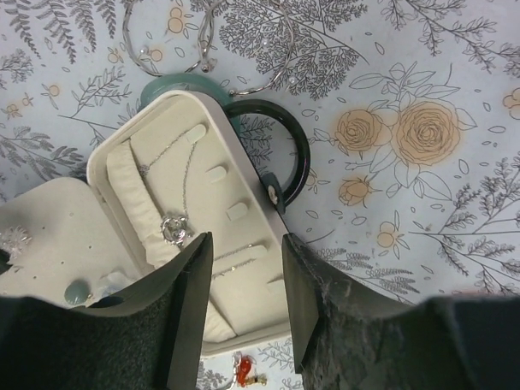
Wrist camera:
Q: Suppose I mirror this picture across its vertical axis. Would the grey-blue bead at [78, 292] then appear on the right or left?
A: right
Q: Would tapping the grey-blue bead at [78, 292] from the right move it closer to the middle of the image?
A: no
